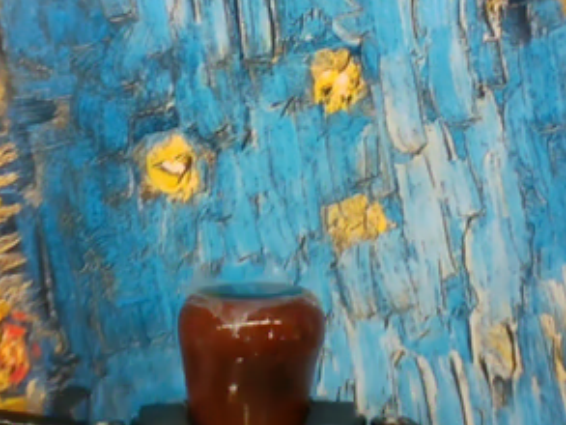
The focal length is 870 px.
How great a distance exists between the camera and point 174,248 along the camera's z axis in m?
0.336

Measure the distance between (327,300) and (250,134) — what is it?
0.230 ft

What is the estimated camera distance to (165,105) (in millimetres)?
334

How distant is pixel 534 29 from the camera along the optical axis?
33.2 centimetres

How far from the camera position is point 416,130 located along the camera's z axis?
13.13 inches

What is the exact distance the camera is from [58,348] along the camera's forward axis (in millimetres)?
337

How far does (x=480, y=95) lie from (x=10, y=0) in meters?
0.184

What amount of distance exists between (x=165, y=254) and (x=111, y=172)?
0.038 metres

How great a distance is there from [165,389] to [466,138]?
0.150 metres

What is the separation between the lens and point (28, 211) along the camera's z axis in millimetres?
336

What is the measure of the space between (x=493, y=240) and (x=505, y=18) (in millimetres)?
85

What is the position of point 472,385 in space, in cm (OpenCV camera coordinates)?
(7.1, 6.5, 33.5)

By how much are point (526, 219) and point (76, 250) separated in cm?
17.3

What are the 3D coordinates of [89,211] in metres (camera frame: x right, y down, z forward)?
(-0.075, 0.000, 0.336)

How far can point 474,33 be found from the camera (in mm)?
333

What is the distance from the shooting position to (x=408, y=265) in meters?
0.335

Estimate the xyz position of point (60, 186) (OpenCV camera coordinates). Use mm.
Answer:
(-86, -10, 335)

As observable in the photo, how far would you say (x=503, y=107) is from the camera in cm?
33.3
